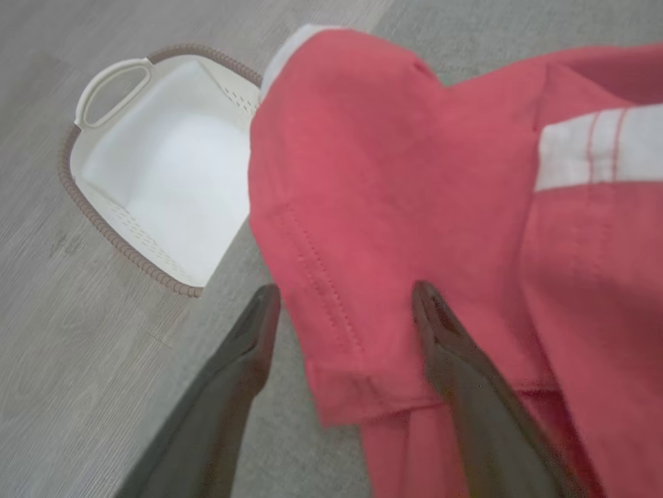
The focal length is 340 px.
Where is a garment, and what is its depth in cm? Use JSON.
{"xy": [579, 263], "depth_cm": 6.6}
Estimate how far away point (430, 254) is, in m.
0.100
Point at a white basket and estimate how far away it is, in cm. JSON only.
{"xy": [152, 161], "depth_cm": 44.5}
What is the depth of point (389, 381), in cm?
9.3
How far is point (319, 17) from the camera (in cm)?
60.6
